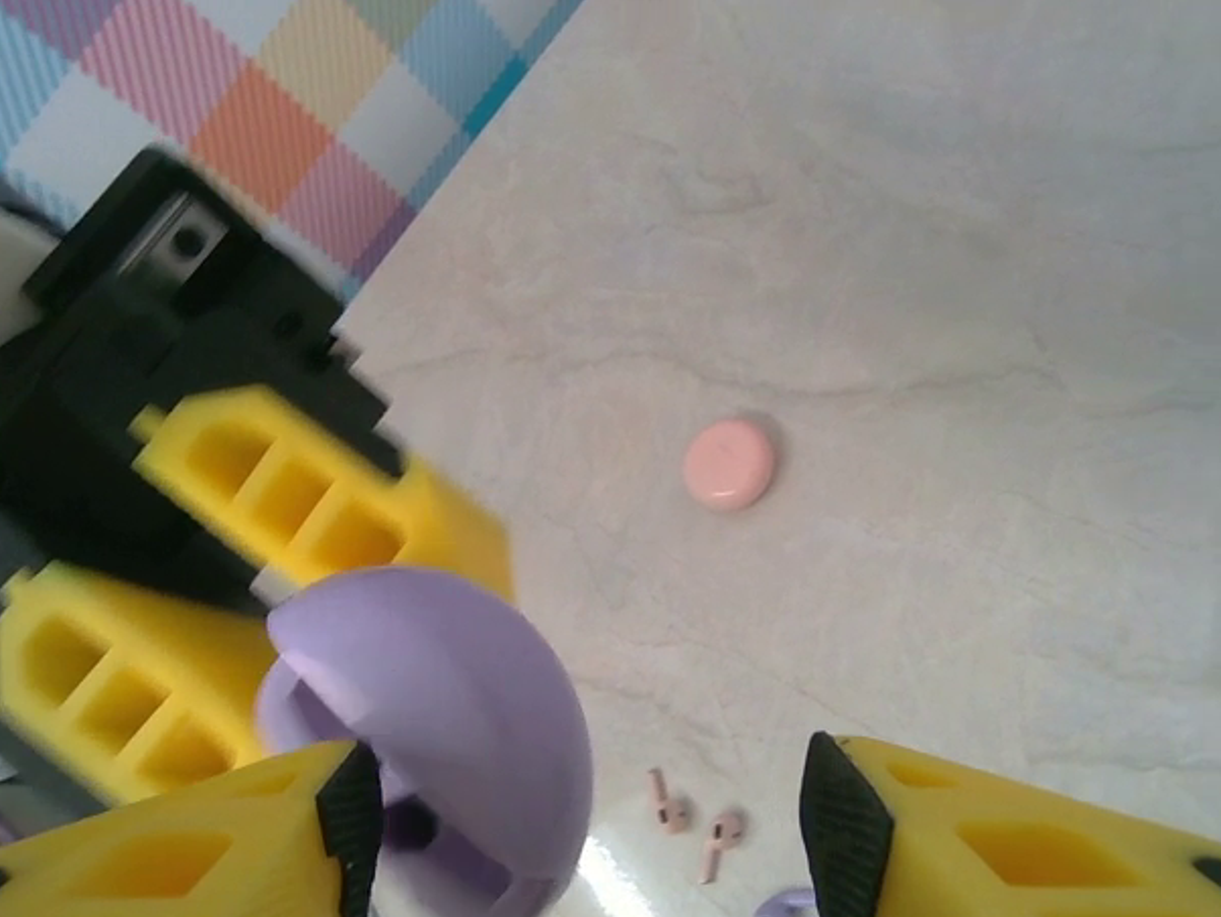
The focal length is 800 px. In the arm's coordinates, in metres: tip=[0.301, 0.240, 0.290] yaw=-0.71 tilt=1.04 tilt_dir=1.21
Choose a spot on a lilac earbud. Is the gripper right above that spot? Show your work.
Lilac earbud: pixel (777, 913)
Going straight down, the gripper lands at: (589, 780)
Gap right in the image ≈ -0.071 m (measured parallel to the ground, though from here the point appears right of the landing spot)
Gap up in the image ≈ -0.017 m
Image right, in the arm's axes = (cos(yaw), sin(yaw)) = (cos(-0.71), sin(-0.71)) = (0.758, -0.652)
Image up, in the arm's axes = (-sin(yaw), cos(yaw)) = (0.652, 0.758)
Move = gap right × image right + gap up × image up = -0.071 × (0.758, -0.652) + (-0.017) × (0.652, 0.758) = (-0.065, 0.033) m
New position = tip + move = (0.301, 0.240) + (-0.065, 0.033) = (0.236, 0.273) m
Length of the move = √((-0.065)² + 0.033²) = 0.073 m
Lined up (within 0.02 m)? 0.073 ≥ 0.02, so no
